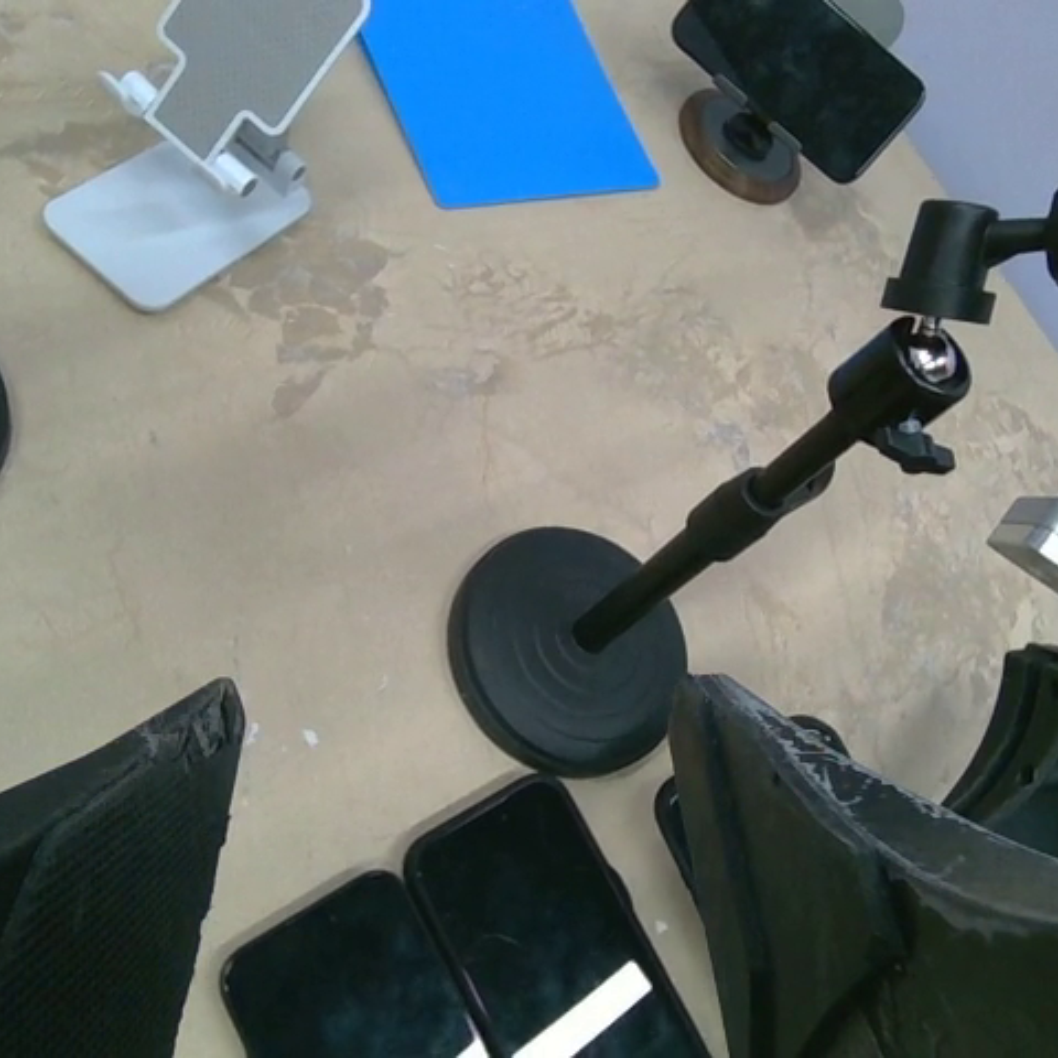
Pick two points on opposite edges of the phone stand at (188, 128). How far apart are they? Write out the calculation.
Physical span: about 8.8 cm
Edges: (118, 99), (303, 176)
Apparent span = sqrt((303 - 118)^2 + (176 - 99)^2) = 200 px
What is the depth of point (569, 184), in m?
0.545
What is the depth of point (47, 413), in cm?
37.0
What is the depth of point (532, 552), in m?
0.422
